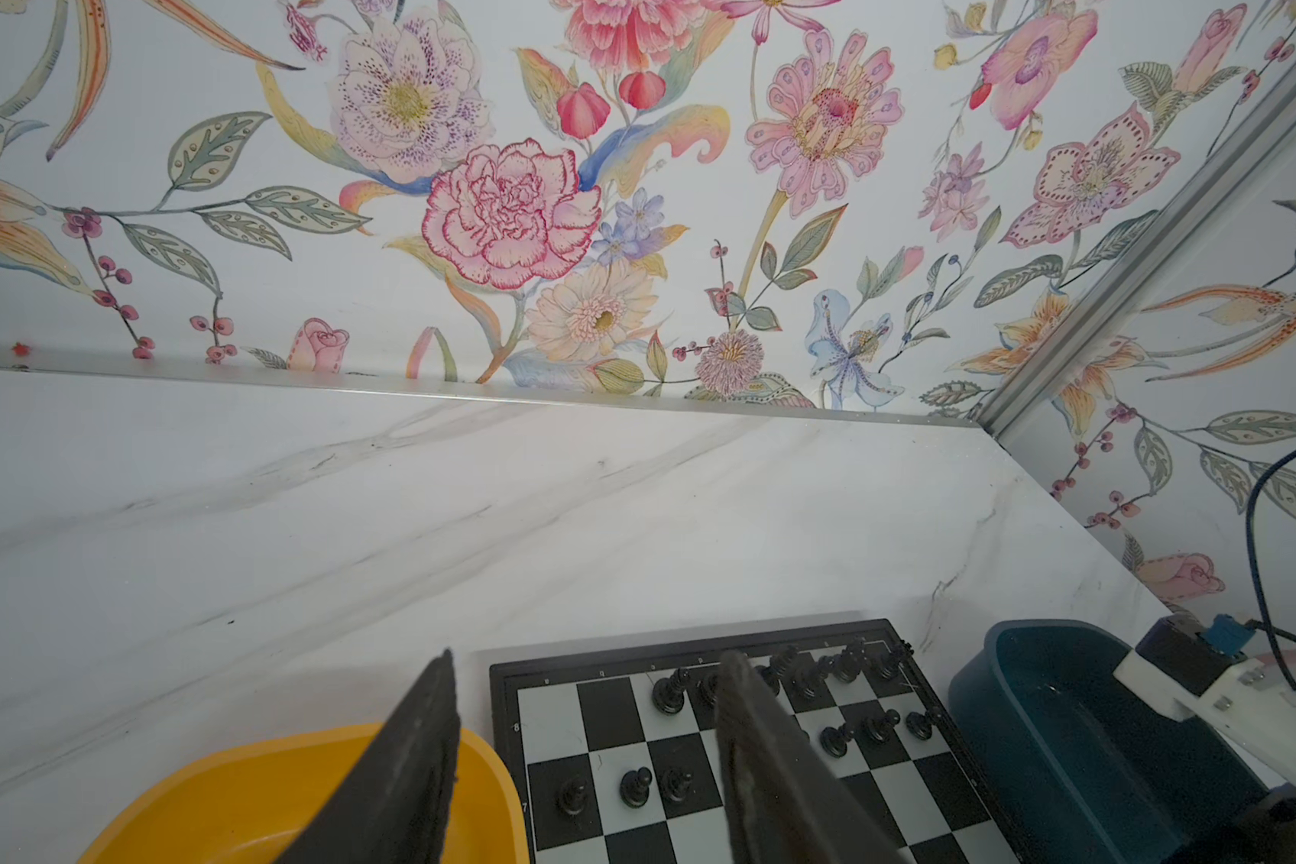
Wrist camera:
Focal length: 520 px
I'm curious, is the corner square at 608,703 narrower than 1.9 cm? nope
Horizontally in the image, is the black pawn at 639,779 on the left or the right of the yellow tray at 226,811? right
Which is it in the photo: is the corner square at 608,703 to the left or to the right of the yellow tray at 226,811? right
